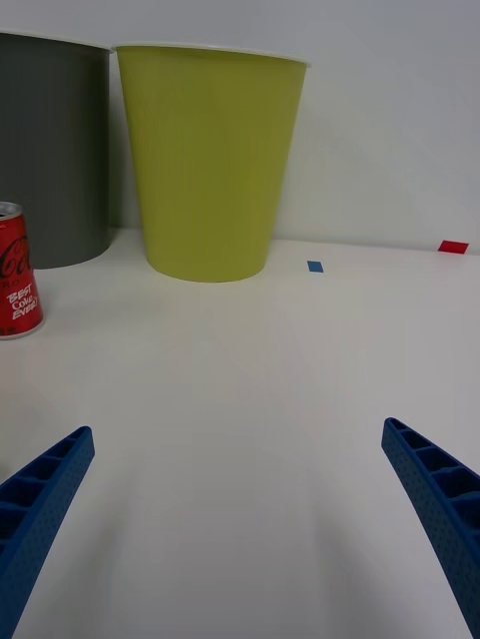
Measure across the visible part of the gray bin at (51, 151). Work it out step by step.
Physical size: about 22.4 cm
Opposite edges: (53, 40), (56, 267)
Size in the image = sqrt((56 - 53)^2 + (267 - 40)^2) = 227 px
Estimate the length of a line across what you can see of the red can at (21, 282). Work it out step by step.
Physical size: about 10.2 cm
Opposite edges: (21, 211), (21, 333)
Size in the image = 333 - 211 = 122 px
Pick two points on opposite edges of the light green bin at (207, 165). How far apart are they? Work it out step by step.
Physical size: about 22.5 cm
Opposite edges: (191, 281), (211, 50)
Size in the image = sqrt((211 - 191)^2 + (281 - 50)^2) = 232 px
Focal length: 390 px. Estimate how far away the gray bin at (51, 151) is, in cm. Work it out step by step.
Distance from the camera = focal length * physical size / size in the image = 390 * 22.4 / 227 = 38.5 cm
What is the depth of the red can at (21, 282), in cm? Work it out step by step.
Distance from the camera = focal length * physical size / size in the image = 390 * 10.2 / 122 = 32.6 cm
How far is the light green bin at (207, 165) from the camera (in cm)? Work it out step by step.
Distance from the camera = focal length * physical size / size in the image = 390 * 22.5 / 232 = 37.8 cm
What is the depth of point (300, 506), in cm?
21.9
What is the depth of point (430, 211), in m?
0.58
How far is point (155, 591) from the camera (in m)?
0.18
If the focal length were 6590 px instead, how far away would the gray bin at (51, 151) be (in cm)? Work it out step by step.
Distance from the camera = focal length * physical size / size in the image = 6590 * 22.4 / 227 = 650.3 cm
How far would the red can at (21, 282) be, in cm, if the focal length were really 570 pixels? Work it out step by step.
Distance from the camera = focal length * physical size / size in the image = 570 * 10.2 / 122 = 47.7 cm
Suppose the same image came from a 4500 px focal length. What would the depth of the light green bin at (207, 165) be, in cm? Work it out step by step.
Distance from the camera = focal length * physical size / size in the image = 4500 * 22.5 / 232 = 436.4 cm
